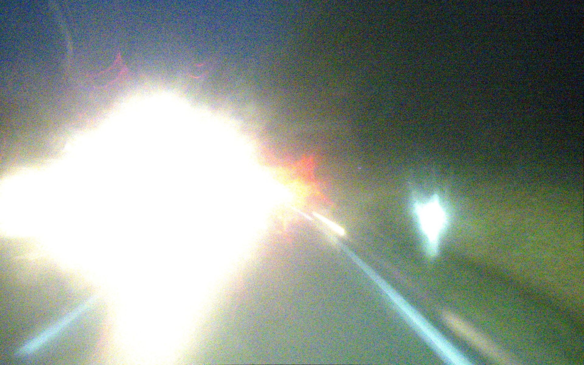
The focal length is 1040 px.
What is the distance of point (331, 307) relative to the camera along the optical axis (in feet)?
36.2

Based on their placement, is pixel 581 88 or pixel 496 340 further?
pixel 581 88

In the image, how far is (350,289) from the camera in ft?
42.8

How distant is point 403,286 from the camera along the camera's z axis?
12546 millimetres

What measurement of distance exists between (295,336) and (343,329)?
1.89 feet

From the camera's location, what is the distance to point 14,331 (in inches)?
375

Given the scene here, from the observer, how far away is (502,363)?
804cm

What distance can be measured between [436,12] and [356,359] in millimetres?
29775

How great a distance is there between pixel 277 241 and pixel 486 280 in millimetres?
11456

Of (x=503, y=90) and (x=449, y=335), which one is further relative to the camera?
(x=503, y=90)

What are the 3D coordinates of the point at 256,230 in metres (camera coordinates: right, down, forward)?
(-0.76, 1.16, 23.58)

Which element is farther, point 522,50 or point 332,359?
point 522,50

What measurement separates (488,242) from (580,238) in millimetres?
2670

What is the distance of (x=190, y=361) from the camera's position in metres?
8.13

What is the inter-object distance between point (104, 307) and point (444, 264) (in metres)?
5.67

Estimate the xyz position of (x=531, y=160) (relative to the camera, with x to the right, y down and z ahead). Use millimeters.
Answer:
(5558, -421, 24030)

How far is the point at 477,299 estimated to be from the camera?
34.9 ft

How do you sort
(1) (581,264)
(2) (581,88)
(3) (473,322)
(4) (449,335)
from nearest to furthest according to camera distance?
(4) (449,335)
(3) (473,322)
(1) (581,264)
(2) (581,88)

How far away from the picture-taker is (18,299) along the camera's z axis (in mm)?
11798

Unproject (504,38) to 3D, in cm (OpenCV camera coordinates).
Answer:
(561, -364, 2722)

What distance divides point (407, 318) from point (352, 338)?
1557 mm

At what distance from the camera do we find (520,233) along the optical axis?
53.5 ft

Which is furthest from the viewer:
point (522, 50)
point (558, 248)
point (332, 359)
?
point (522, 50)
